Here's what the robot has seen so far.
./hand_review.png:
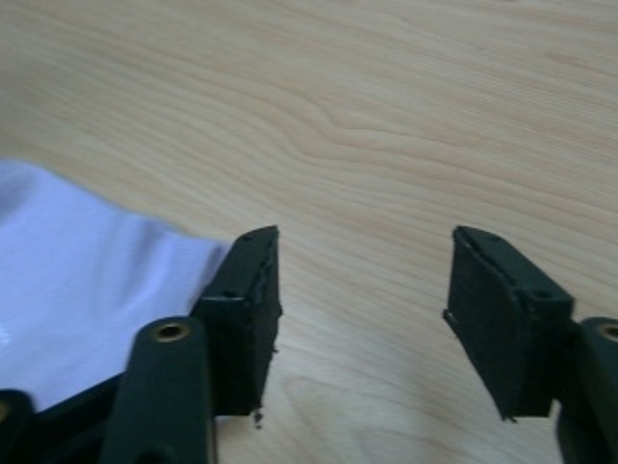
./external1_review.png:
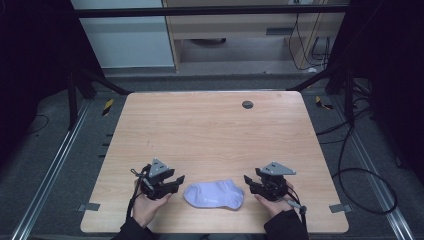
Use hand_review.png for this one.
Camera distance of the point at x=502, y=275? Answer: 7.6 centimeters.
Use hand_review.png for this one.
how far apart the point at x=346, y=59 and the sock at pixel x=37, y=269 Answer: 18.9 centimeters.
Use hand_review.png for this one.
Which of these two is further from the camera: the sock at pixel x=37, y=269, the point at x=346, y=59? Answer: The point at x=346, y=59.
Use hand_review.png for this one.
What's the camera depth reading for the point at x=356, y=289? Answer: 15.4 centimeters.
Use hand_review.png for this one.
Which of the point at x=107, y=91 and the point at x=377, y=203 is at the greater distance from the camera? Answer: The point at x=107, y=91.
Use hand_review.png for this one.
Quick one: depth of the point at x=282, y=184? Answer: 19.0 centimeters.
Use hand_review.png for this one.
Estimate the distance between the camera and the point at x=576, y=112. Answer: 19.5 centimeters.
